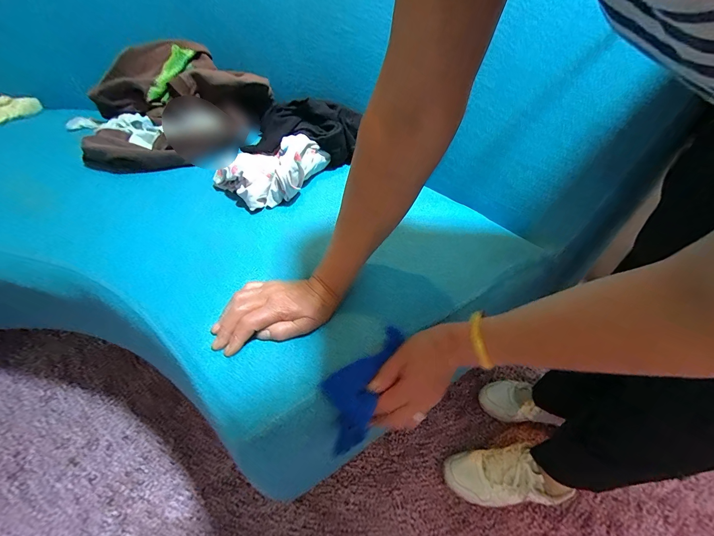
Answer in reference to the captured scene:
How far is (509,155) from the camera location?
1.725 ft

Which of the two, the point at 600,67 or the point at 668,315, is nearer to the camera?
the point at 668,315

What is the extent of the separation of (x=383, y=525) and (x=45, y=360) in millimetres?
814

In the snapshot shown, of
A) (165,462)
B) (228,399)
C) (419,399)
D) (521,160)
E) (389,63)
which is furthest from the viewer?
(165,462)

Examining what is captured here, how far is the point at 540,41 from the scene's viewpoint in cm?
44.2

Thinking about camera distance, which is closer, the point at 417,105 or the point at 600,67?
the point at 417,105

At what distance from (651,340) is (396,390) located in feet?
0.757

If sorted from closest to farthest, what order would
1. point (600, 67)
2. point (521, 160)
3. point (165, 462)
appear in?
point (600, 67), point (521, 160), point (165, 462)

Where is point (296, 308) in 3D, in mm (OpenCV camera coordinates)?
(-71, 47, 358)

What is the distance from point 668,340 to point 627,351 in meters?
0.026

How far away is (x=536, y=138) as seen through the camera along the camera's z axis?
49.1 cm

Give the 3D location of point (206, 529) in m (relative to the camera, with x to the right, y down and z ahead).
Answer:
(-0.263, 0.456, 0.536)

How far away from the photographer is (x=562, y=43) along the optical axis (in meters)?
0.430

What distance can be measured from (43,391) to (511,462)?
0.971m

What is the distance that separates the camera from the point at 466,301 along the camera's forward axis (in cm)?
44.1

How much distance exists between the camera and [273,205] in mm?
514

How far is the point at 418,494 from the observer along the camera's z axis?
59.3 centimetres

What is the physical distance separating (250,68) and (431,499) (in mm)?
952

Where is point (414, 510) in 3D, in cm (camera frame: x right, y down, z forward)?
(10.8, 45.5, 57.4)

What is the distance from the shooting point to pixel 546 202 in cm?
51.1

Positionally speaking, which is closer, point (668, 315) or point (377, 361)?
point (668, 315)

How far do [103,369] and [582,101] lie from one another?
1053 millimetres

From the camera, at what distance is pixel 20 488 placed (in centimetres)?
54.4
